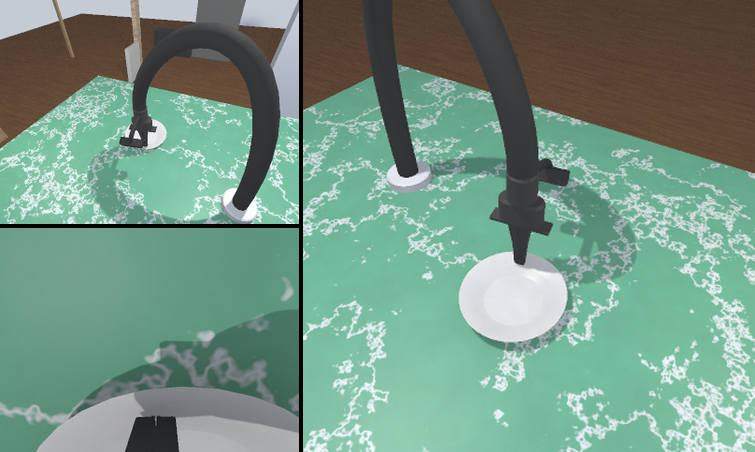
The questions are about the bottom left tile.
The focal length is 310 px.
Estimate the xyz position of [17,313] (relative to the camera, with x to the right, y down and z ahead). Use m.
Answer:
(-0.055, -0.011, 0.140)

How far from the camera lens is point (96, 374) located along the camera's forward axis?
0.485 feet

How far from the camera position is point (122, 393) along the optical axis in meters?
0.15

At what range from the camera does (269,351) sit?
0.436 feet

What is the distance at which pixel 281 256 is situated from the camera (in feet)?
0.39

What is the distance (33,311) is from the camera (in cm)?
13.9

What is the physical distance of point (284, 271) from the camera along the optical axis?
12.0 centimetres

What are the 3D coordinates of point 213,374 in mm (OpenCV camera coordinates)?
(30, 16, 140)

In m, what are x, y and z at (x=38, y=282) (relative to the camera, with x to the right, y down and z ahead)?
(-0.045, -0.023, 0.134)

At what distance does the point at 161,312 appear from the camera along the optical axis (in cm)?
13.2

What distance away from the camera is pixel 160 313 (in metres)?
0.13

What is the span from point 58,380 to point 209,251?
9.0 centimetres

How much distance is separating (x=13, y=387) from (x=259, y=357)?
0.384 feet

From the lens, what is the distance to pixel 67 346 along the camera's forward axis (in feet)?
0.47
